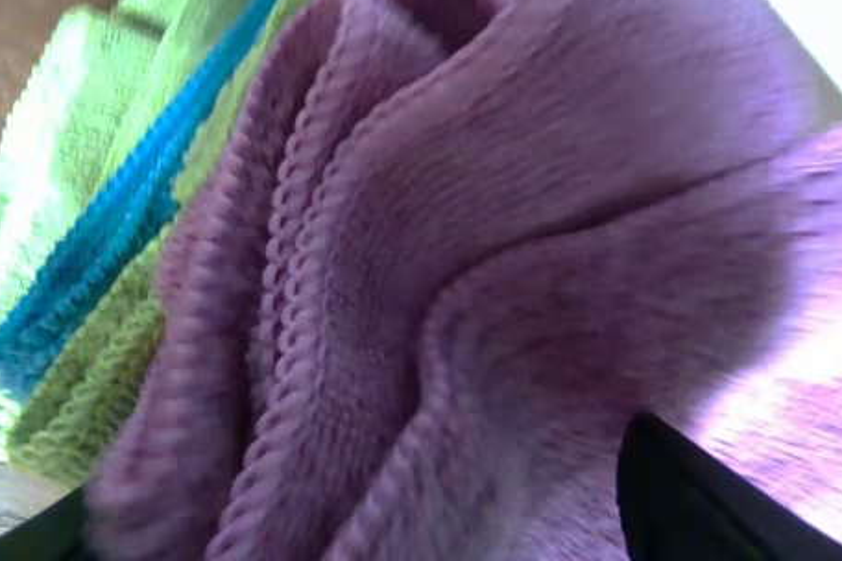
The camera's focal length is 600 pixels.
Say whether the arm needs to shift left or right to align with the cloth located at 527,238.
I'd say right.
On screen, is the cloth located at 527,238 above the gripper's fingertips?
Yes.
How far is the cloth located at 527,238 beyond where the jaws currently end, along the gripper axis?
About 0.005 m, forward only.
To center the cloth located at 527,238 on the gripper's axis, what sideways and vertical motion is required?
It's 0.016 m right and 0.034 m up.
